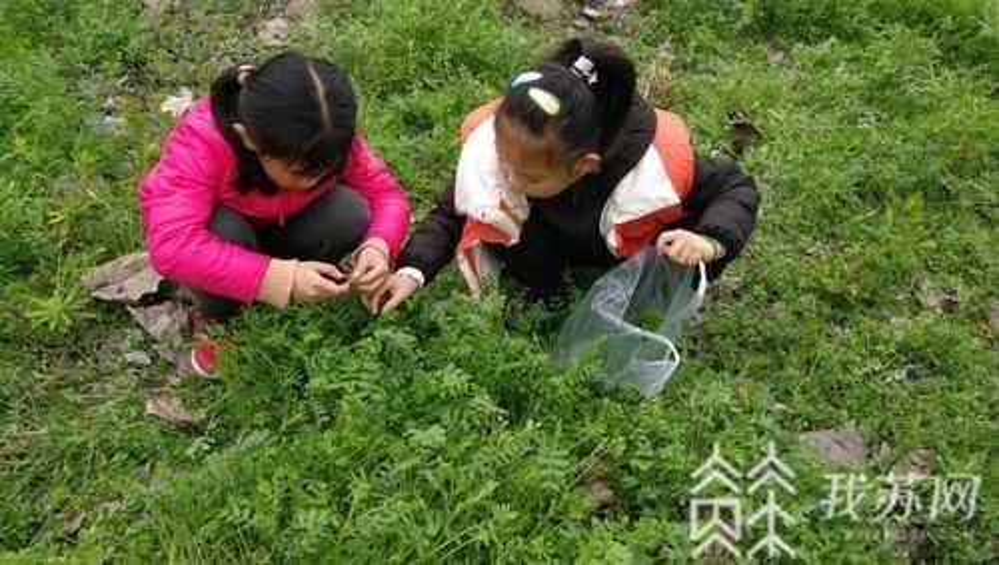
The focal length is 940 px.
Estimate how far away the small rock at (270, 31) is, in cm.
486.3
